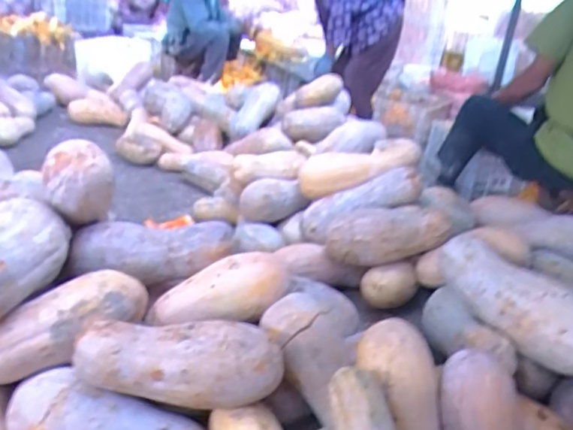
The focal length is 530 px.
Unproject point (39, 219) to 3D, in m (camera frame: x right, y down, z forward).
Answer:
(-0.506, 0.010, 1.094)

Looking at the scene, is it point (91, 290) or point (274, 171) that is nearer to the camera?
point (91, 290)

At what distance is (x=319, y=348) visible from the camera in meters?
1.030

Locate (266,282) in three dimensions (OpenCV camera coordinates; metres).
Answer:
(-0.042, 0.146, 1.156)

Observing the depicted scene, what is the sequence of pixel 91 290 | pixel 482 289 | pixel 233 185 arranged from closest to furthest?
pixel 91 290 < pixel 482 289 < pixel 233 185

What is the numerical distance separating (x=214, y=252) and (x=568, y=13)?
1.428 meters

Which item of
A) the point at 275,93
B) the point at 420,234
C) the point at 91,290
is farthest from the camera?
the point at 275,93

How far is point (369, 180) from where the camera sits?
5.555ft

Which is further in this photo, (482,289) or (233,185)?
(233,185)

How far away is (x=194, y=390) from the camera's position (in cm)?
90.9

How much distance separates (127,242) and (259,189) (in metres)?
0.573

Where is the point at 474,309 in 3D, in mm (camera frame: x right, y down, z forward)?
(426, 214, 1210)

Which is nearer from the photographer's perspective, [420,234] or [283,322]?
[283,322]

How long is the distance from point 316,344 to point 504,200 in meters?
1.188

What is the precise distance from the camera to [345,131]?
2.048 meters

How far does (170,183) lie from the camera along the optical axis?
2.199m

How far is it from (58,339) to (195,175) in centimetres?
125.3

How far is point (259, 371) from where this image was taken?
3.043 feet

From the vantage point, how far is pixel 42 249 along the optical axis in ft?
3.446

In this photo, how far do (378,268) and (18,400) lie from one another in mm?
951

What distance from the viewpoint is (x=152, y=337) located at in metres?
0.929

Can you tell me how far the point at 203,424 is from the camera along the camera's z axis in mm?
1026

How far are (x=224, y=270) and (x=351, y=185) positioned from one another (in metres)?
0.692
